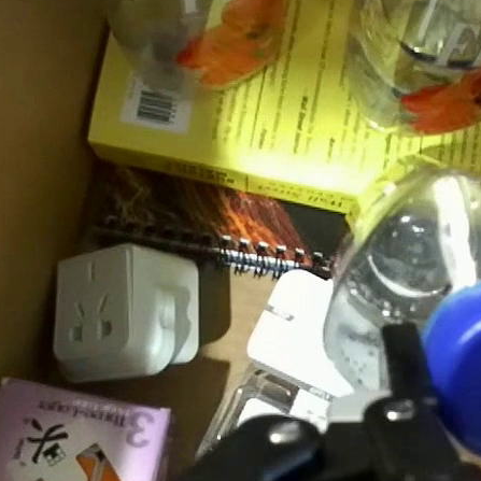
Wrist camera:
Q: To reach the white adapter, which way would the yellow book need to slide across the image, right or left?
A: Left
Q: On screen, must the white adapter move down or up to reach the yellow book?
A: Up
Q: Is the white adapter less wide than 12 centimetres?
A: Yes
